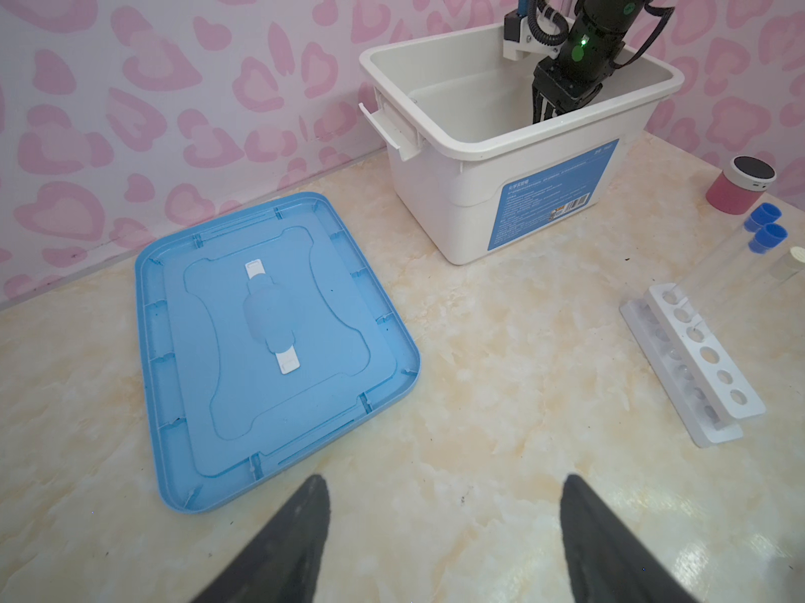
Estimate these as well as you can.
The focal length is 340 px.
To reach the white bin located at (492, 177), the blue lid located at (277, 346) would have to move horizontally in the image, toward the right.
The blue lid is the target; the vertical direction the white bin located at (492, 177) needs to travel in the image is down.
